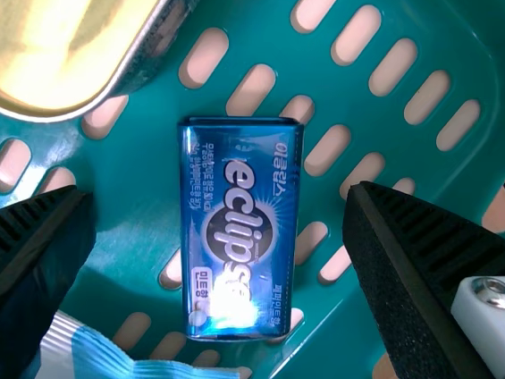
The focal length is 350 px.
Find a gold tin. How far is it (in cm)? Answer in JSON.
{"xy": [53, 26], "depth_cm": 6.7}
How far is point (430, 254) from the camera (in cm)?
8.2
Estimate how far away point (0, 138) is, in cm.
12.1
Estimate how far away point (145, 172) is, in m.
0.13
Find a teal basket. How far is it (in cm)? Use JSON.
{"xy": [460, 5], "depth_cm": 11.6}
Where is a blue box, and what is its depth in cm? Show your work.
Position in the image: (239, 164)
Opposite edges: (181, 228), (296, 228)
Size in the image = 296 - 181 = 115 px
Real size: about 3.7 cm
Depth = focal length * real size / size in the image = 350 * 3.7 / 115 = 11.3 cm
